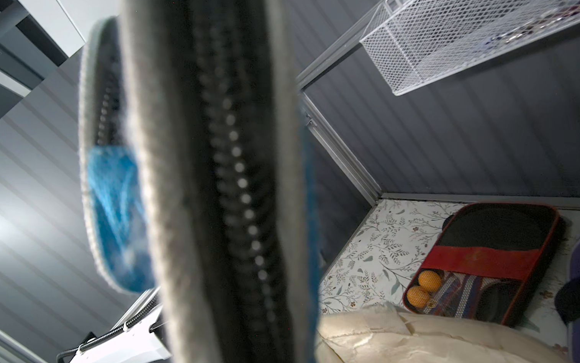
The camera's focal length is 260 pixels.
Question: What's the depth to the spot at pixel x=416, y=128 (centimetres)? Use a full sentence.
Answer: The spot at pixel x=416, y=128 sits 66.1 cm from the camera.

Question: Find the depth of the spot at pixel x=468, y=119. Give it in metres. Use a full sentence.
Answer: Along the camera's viewing axis, the spot at pixel x=468, y=119 is 0.559 m out.

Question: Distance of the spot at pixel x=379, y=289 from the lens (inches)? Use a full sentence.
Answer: The spot at pixel x=379, y=289 lies at roughly 25.9 in from the camera.

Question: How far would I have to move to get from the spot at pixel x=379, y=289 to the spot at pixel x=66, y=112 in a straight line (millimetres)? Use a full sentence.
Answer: The direct distance between the spot at pixel x=379, y=289 and the spot at pixel x=66, y=112 works out to 901 mm.

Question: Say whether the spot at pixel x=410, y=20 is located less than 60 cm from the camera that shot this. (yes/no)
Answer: Yes

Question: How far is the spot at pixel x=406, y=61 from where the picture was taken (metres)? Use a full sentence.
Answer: Seen from the camera, the spot at pixel x=406, y=61 lies at a depth of 0.413 m.

